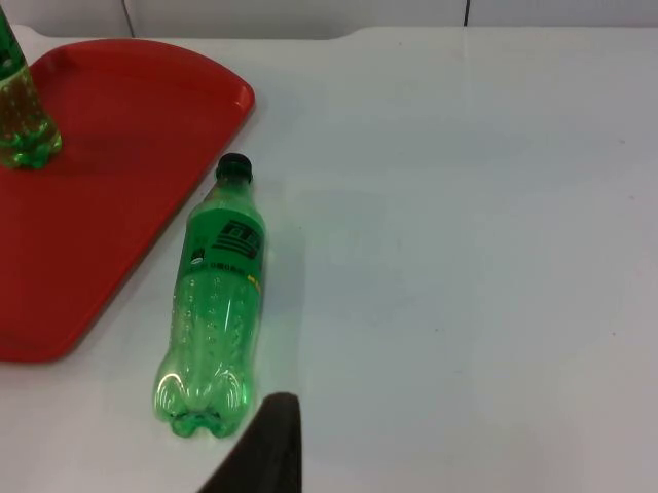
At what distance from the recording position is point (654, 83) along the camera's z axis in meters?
0.642

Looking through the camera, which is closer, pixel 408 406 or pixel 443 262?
pixel 408 406

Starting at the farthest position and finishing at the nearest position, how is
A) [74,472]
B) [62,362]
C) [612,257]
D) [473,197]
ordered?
[473,197] > [612,257] > [62,362] > [74,472]

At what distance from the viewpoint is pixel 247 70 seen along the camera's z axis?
2.255ft

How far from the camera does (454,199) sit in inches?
21.55

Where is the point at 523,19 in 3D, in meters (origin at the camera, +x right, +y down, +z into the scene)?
(0.220, -0.276, 0.710)

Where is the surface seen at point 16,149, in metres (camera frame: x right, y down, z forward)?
(-0.282, -0.105, 0.575)

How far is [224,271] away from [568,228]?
28.6cm

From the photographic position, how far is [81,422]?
0.426 meters

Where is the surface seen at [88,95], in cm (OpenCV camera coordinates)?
(-25.2, -17.9, 66.6)

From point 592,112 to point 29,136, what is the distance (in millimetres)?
530

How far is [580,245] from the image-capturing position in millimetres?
508

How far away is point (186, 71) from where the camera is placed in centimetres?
65.5

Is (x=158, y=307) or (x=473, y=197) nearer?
(x=158, y=307)

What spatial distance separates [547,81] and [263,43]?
0.313 meters

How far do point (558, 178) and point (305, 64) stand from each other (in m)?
0.300

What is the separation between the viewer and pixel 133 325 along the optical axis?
0.477m

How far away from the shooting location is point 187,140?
0.612 m

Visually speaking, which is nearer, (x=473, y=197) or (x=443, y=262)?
(x=443, y=262)

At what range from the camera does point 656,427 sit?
0.407 m

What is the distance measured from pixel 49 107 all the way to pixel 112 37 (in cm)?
16.6

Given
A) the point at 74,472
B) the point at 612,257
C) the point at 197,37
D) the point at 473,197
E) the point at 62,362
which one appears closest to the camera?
the point at 74,472

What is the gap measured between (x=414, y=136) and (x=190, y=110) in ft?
0.751
